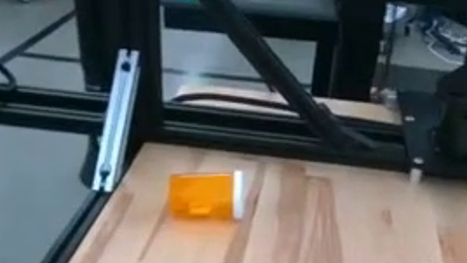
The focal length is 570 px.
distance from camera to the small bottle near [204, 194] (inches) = 20.7
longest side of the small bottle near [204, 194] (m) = 0.069
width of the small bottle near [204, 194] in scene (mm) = 41
